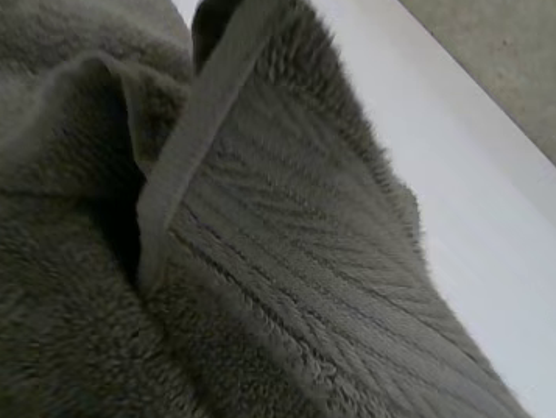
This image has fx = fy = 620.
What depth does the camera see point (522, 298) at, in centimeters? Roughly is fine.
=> roughly 36 cm
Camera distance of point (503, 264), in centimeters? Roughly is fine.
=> roughly 38 cm
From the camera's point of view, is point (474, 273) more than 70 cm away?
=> no
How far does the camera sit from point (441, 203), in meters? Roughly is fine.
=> roughly 0.38 m
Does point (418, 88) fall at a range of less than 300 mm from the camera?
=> no
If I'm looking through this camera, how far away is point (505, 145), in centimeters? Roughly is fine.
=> roughly 57 cm
